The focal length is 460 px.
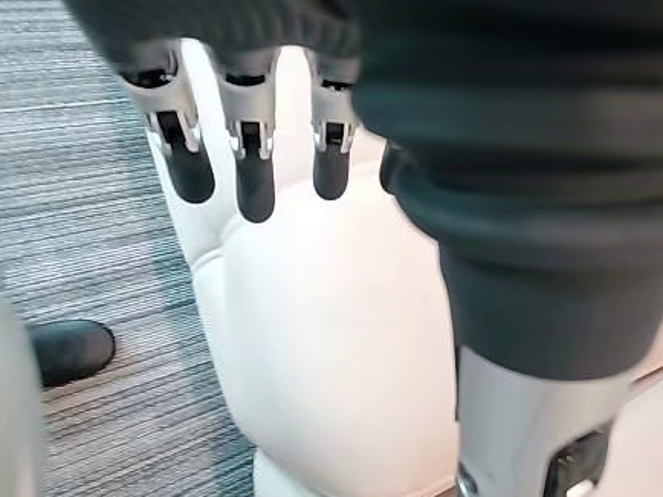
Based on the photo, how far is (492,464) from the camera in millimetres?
71

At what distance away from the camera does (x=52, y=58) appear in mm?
610

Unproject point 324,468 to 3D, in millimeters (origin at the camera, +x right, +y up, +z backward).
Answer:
(-4, -139, -282)

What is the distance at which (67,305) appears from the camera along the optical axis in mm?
554

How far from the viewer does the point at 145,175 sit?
0.62m

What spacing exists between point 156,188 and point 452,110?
2.038 feet

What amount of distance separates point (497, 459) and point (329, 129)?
120mm

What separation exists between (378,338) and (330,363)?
0.03m

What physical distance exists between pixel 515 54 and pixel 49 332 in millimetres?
591

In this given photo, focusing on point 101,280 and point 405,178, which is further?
point 101,280

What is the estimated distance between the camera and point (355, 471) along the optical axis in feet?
0.88

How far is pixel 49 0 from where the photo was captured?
0.62 m

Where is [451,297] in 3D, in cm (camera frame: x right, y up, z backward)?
(1.8, -0.7, -6.9)

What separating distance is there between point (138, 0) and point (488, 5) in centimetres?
4.8

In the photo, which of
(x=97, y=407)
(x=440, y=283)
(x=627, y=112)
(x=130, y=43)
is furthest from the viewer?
(x=97, y=407)

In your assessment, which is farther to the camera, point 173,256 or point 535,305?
point 173,256

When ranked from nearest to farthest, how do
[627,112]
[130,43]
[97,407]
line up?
[627,112], [130,43], [97,407]

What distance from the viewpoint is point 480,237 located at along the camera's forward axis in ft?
0.19

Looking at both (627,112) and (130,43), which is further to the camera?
(130,43)

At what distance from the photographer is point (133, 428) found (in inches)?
21.66

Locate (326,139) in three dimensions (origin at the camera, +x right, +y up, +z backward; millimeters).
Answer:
(-2, 38, -166)

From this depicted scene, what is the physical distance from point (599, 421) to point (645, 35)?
50mm

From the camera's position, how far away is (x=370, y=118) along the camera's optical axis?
0.06 meters
